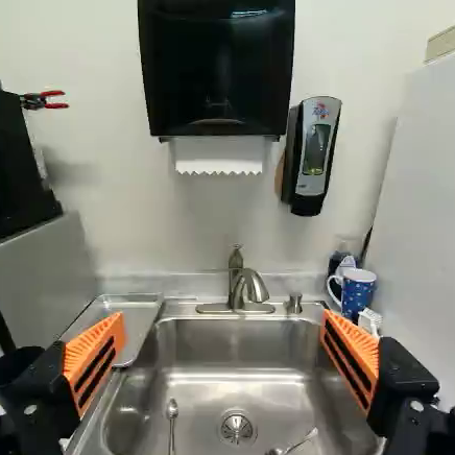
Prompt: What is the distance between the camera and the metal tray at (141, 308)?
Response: 841 millimetres

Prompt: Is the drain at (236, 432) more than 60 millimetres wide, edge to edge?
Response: yes

